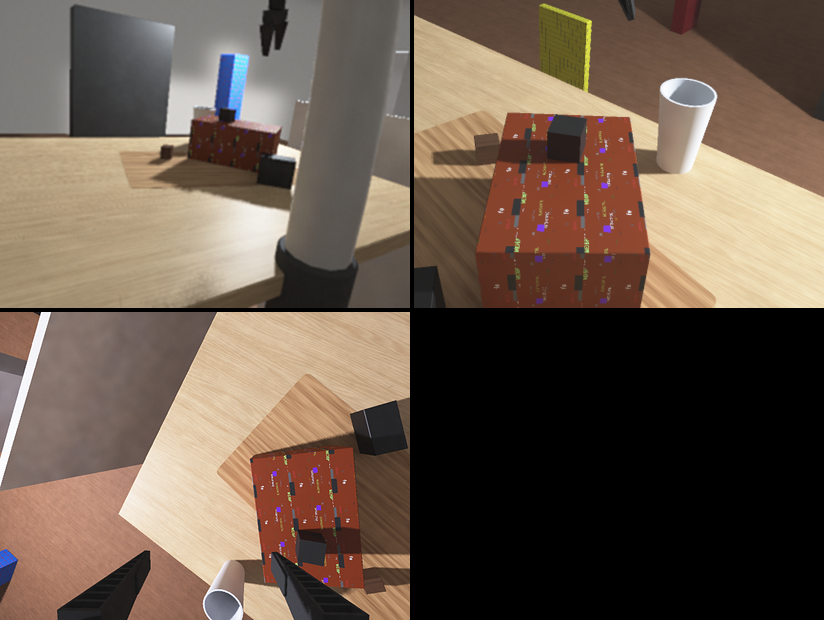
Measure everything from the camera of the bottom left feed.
closest to cam between point (18, 488) and the cup at (222, 600)?
A. the cup at (222, 600)
B. point (18, 488)
Answer: A
From where this photo was taken, how far away is the block at (311, 548)?
A. 21.4 inches
B. 6.0 inches
C. 11.3 inches
Answer: C
Could you estimate how far point (139, 540) is from the camera?
A. 92.4 inches
B. 64.6 inches
Answer: B
Tell which is farther away: the box at (311, 507) or point (243, 357).
A. point (243, 357)
B. the box at (311, 507)
Answer: A
What's the 3D distance the box at (311, 507) to point (182, 577)?
A. 59.1 inches
B. 154.5 inches
C. 95.6 inches
D. 249.8 inches
Answer: A
Depth reading at point (169, 608)?
A. 119.5 inches
B. 34.5 inches
C. 64.2 inches
Answer: C
What's the camera depth reading for point (182, 577)?
A. 187.2 inches
B. 61.6 inches
C. 107.4 inches
D. 35.3 inches
Answer: B
Note to self: check how much farther point (39, 351) is from the camera than point (347, 561).
A. 1.3 inches
B. 2.1 inches
Answer: B
